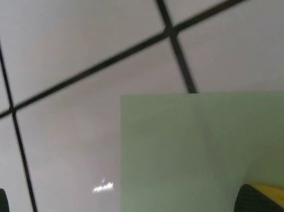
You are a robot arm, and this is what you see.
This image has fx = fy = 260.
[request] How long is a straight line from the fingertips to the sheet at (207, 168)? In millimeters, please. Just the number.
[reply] 34
